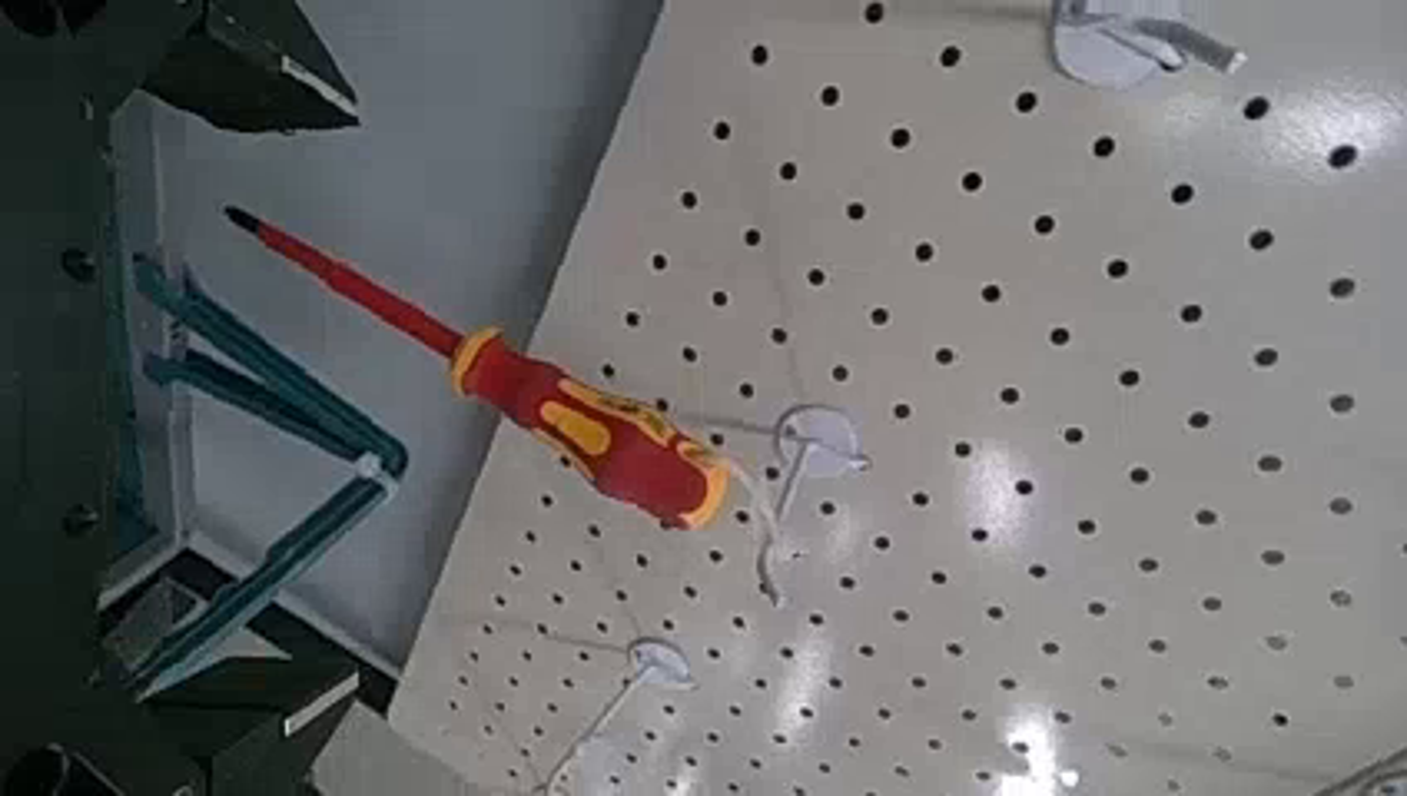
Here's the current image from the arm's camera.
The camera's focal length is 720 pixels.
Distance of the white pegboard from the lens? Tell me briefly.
Relative to the camera, the white pegboard sits at a depth of 0.260m.
